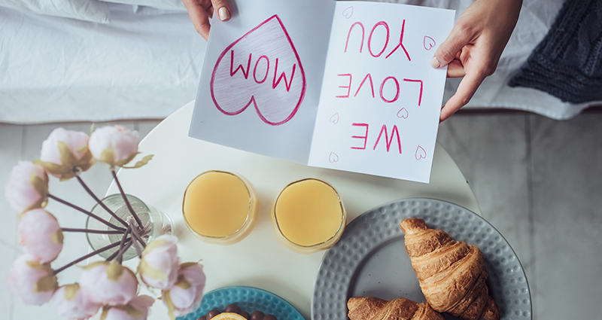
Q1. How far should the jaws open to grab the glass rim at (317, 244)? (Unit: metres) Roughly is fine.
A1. Probably around 0.08m.

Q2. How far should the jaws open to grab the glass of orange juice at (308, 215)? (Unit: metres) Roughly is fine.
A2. Probably around 0.09m.

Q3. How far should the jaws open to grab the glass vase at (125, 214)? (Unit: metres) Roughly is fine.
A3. Probably around 0.09m.

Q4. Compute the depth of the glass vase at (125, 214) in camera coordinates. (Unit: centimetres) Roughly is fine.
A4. Close to 51cm.

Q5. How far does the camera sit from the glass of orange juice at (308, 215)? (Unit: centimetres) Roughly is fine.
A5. 52cm from the camera.

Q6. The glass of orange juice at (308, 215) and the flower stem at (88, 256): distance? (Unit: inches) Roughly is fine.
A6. It comes to 9in.

